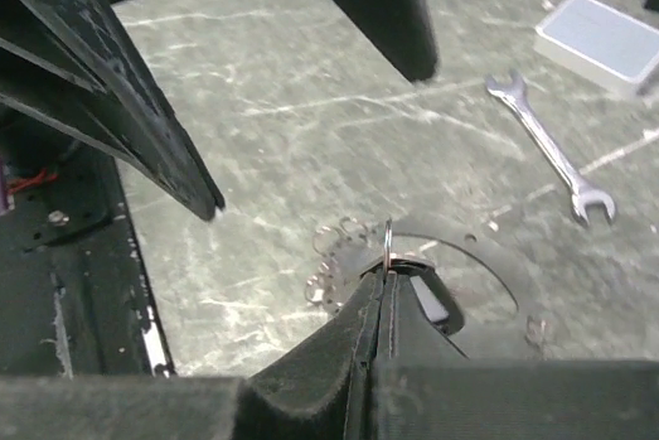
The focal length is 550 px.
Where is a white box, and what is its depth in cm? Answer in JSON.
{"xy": [594, 39], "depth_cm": 48.9}
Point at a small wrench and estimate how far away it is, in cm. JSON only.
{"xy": [586, 194], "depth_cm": 42.9}
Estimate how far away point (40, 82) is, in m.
0.15
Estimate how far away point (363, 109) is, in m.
0.49
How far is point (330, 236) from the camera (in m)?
0.43
